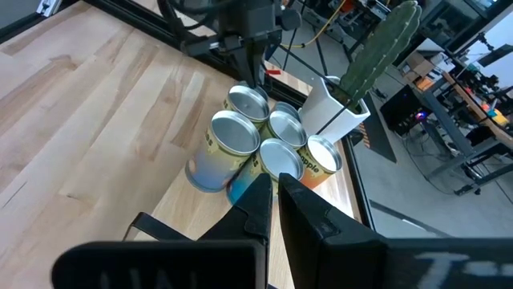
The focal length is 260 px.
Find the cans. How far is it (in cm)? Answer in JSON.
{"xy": [235, 133], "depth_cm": 32.0}
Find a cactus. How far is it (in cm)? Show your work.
Location: (377, 52)
Edge pixels: (365, 42), (392, 63)
Size in the image = sqrt((392 - 365)^2 + (63 - 42)^2) = 34 px
Physical size: about 6.5 cm
Distance = focal length * physical size / size in the image = 260 * 6.5 / 34 = 49.7 cm
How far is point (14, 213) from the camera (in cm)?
27.3
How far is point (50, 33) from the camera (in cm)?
45.0
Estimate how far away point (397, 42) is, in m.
0.469
